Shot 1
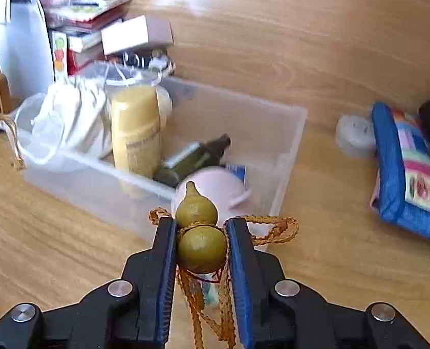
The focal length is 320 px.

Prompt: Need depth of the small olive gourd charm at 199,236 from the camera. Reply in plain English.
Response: 112 mm, roughly.

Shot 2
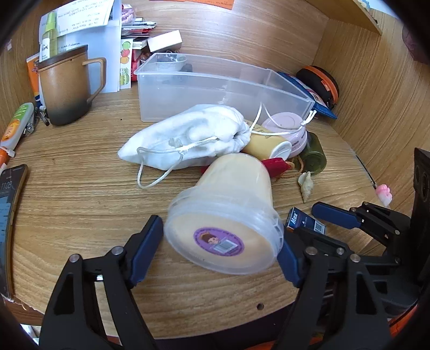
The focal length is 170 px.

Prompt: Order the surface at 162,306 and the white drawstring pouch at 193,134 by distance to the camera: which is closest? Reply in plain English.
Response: It's the surface at 162,306.

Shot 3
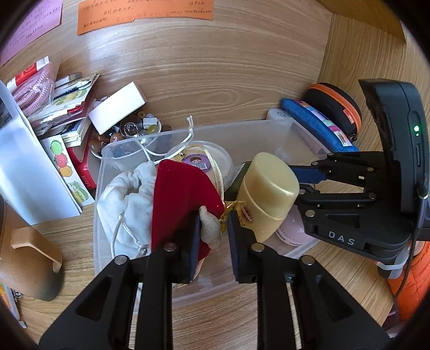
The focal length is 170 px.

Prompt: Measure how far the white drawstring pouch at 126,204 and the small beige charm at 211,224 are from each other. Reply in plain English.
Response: Roughly 56 mm.

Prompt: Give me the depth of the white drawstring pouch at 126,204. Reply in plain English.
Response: About 91 mm.

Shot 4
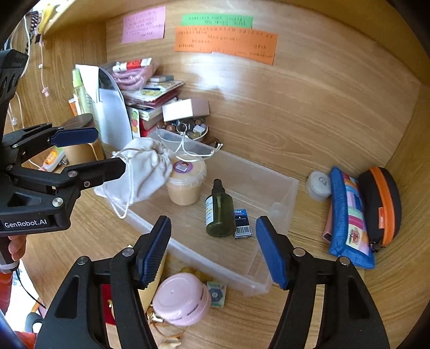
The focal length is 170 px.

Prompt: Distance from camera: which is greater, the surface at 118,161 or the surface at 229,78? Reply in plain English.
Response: The surface at 229,78.

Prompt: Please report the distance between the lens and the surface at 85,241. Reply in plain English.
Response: 193 mm, roughly.

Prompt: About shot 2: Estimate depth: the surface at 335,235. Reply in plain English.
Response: Estimated at 146 mm.

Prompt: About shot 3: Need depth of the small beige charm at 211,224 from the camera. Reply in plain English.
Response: That's 104 mm.

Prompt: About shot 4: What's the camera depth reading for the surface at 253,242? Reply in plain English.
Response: Its depth is about 229 mm.

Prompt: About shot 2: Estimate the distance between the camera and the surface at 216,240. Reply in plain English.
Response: 81 mm.

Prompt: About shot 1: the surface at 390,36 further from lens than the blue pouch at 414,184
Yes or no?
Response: Yes

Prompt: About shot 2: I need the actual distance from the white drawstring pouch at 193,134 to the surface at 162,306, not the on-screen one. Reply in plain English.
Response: approx 126 mm

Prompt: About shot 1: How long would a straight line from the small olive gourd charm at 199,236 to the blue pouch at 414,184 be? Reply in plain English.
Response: Somewhere around 240 mm.

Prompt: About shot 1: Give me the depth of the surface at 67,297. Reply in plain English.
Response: Around 208 mm.

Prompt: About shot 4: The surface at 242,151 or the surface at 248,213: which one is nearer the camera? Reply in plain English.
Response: The surface at 248,213 is closer.

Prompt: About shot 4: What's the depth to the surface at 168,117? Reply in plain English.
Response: It's 307 mm away.

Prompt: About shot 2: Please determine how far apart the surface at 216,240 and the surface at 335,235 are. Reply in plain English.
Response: Estimated: 159 mm.

